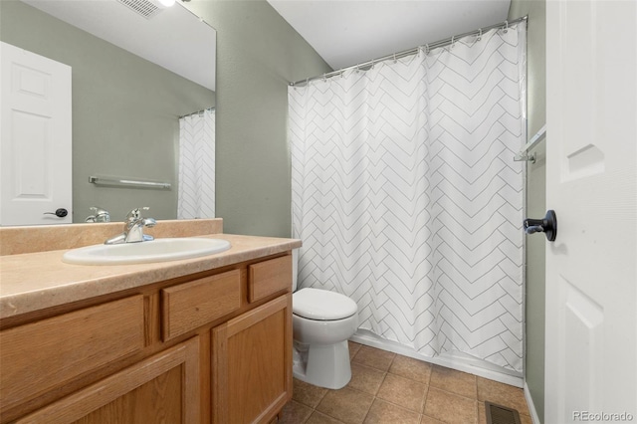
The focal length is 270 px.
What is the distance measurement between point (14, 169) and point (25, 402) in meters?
0.76

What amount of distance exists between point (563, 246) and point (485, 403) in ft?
4.19

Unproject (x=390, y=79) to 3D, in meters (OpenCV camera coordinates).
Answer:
(0.48, -0.89, 1.78)

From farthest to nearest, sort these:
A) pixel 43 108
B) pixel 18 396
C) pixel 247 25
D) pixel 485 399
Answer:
pixel 247 25
pixel 485 399
pixel 43 108
pixel 18 396

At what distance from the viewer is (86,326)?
0.56 meters

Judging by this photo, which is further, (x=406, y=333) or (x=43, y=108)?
(x=406, y=333)

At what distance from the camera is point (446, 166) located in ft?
5.41

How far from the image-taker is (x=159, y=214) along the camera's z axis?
128 centimetres

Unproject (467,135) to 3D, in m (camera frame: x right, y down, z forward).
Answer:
(0.89, -0.46, 1.60)

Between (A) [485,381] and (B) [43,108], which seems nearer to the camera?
(B) [43,108]

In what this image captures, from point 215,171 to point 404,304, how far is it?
145 cm

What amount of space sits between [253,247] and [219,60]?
119 cm

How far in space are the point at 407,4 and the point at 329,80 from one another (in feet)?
2.30

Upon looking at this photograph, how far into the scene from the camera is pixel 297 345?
1.72 metres

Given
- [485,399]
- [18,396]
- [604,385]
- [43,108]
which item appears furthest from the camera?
[485,399]

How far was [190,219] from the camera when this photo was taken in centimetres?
140

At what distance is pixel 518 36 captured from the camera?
1.45m

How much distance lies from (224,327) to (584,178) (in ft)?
3.26

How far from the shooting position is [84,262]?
0.69m

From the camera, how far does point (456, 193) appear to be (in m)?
1.62

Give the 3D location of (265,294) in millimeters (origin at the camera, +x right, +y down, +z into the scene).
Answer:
(-215, 331, 1070)

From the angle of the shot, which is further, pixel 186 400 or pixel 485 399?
pixel 485 399

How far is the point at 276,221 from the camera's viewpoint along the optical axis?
2.01 metres
